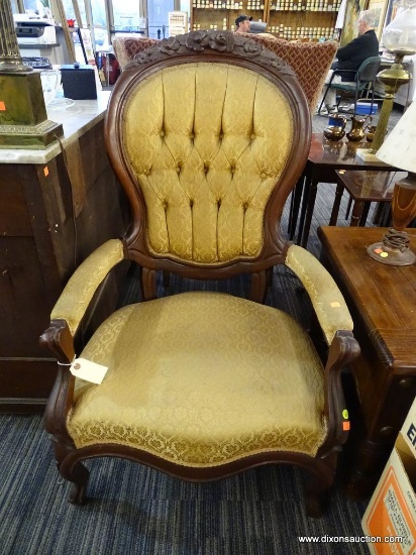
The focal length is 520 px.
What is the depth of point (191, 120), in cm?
133.3
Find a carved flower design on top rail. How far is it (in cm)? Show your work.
Location: (211, 44)
Opposite edges: (136, 54), (290, 67)
Apparent size = sqrt((290 - 136)**2 + (67 - 54)**2) = 155 px
Real size ~ 38.7 cm
Depth = focal length * real size / apparent size = 520 * 38.7 / 155 = 129.8 cm
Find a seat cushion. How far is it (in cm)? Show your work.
Location: (201, 380)
Opposite edges: (78, 380), (322, 382)
Apparent size = sqrt((322 - 78)**2 + (382 - 380)**2) = 244 px
Real size ~ 54.7 cm
Depth = focal length * real size / apparent size = 520 * 54.7 / 244 = 116.6 cm
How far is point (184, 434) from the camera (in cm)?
108.1
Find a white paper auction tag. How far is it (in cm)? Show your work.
Location: (88, 370)
Opposite edges: (71, 364), (104, 375)
Apparent size = sqrt((104 - 71)**2 + (375 - 364)**2) = 35 px
Real size ~ 7.8 cm
Depth = focal length * real size / apparent size = 520 * 7.8 / 35 = 115.9 cm
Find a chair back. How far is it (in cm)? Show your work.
Location: (207, 152)
Opposite edges: (205, 278), (213, 31)
Apparent size = sqrt((213 - 205)**2 + (278 - 31)**2) = 247 px
Real size ~ 64.2 cm
Depth = focal length * real size / apparent size = 520 * 64.2 / 247 = 135.2 cm
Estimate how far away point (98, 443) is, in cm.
114.2
